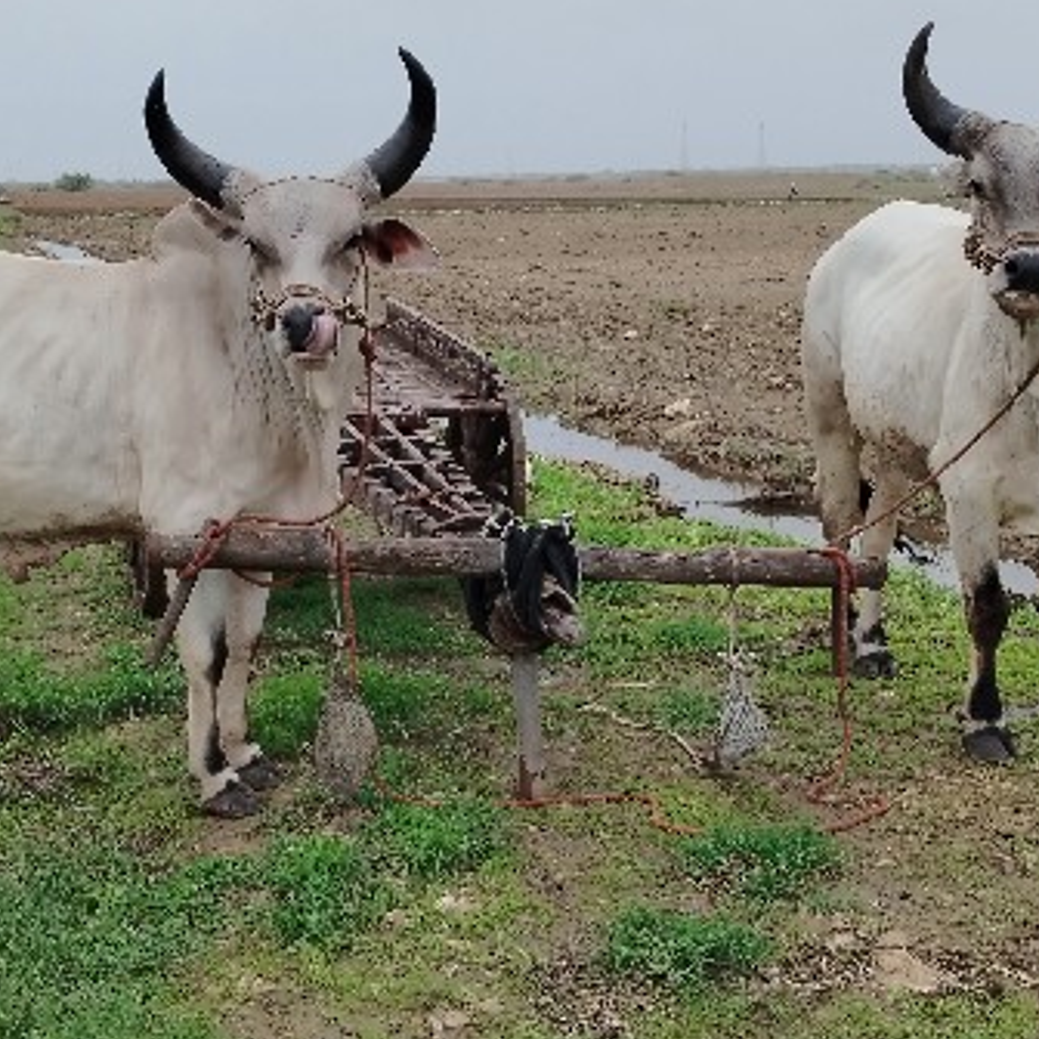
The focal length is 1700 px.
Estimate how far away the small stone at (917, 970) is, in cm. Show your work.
Edges: (875, 946), (948, 992)
Physical size ≈ 23.5 cm
Size in pixels = √((948 − 875)² + (992 − 946)²) = 86 px
Depth = focal length × physical size / size in pixels = 1700 × 23.5 / 86 = 464.5 cm
